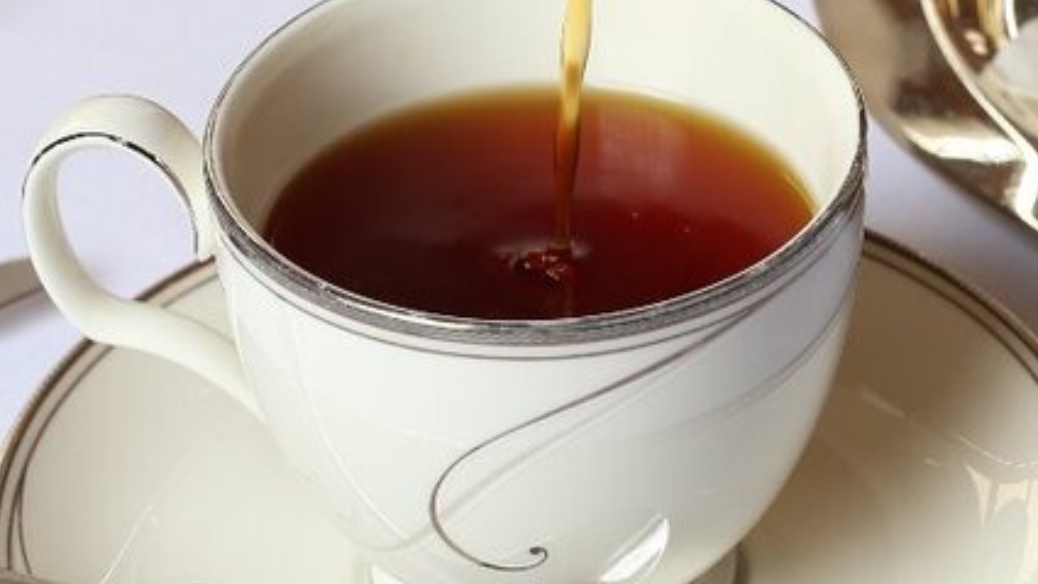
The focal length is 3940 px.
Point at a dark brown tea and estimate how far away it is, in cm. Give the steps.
Position in the image: (504, 201)
Opposite edges: (269, 216), (807, 196)
Apparent size = √((807 - 269)² + (216 - 196)²) = 538 px
Physical size ≈ 7.7 cm
Depth = focal length · physical size / apparent size = 3940 · 7.7 / 538 = 56.4 cm
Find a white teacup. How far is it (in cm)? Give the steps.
Position in the image: (509, 406)
Opposite edges: (98, 98), (794, 458)
Apparent size = √((794 - 98)² + (458 - 98)²) = 784 px
Physical size ≈ 10.5 cm
Depth = focal length · physical size / apparent size = 3940 · 10.5 / 784 = 52.8 cm
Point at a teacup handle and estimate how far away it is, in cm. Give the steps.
Position in the image: (72, 270)
Opposite edges: (79, 106), (247, 409)
Apparent size = √((247 - 79)² + (409 - 106)²) = 346 px
Physical size ≈ 4.8 cm
Depth = focal length · physical size / apparent size = 3940 · 4.8 / 346 = 54.7 cm
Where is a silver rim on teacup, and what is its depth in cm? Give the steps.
Position in the image: (516, 331)
Opposite edges: (208, 199), (858, 204)
Apparent size = √((858 - 208)² + (204 - 199)²) = 650 px
Physical size ≈ 8.4 cm
Depth = focal length · physical size / apparent size = 3940 · 8.4 / 650 = 50.9 cm
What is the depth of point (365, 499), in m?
0.52
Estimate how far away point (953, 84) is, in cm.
65.9
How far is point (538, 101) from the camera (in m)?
0.58
